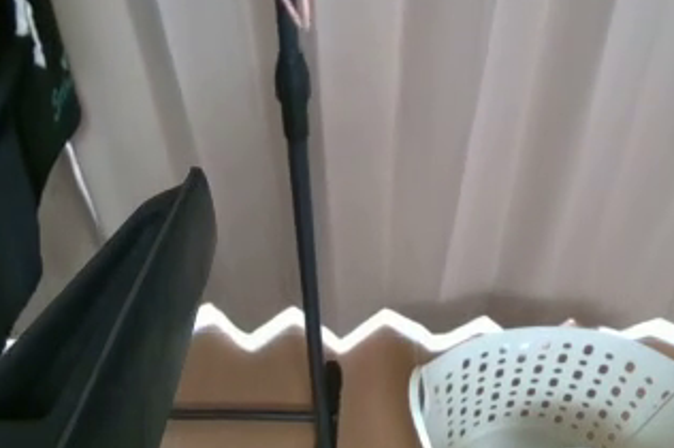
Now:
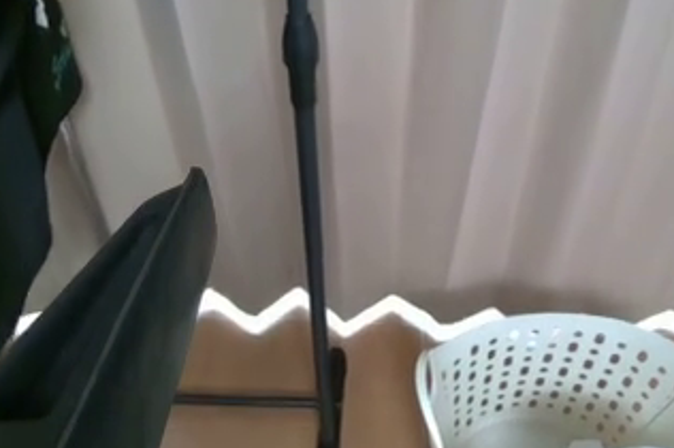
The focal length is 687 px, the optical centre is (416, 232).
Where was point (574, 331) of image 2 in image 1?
[563, 343]
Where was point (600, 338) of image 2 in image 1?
[588, 349]
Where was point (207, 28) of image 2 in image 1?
[198, 55]
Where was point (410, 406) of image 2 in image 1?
[404, 419]
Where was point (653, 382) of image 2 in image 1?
[640, 392]
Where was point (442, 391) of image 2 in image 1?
[435, 404]
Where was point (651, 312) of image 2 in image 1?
[641, 320]
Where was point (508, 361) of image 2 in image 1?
[500, 373]
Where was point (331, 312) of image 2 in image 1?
[326, 328]
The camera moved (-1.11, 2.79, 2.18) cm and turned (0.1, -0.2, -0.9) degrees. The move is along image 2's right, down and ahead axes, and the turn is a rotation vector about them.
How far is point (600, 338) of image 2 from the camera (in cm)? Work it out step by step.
Match in image 1: (588, 349)
Lens distortion: small
With the camera's turn undone = (588, 349) rotated by (-0.1, 0.2, 0.9) degrees = (589, 353)
Disparity in y = 353 - 338 = 15 px
Pixels from centre = 353 - 232 = 121 px
Depth = (focal length × move down - pixels from centre × move ahead) / disparity = (687 × 2.79 - 121 × 2.18) / 15 = (1916.73 - 263.78) / 15 = 1652.95 / 15 = 110.2 cm
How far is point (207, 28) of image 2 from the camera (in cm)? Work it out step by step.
Match in image 1: (198, 55)
Lens distortion: small
With the camera's turn undone = (198, 55) rotated by (-0.1, 0.2, 0.9) degrees = (204, 53)
Disparity in y = 53 - 28 = 25 px
Pixels from centre = 53 - 232 = -179 px
Depth = (focal length × move down - pixels from centre × move ahead) / disparity = (687 × 2.79 - (-179) × 2.18) / 25 = (1916.73 - (-390.22)) / 25 = 2306.95 / 25 = 92.3 cm
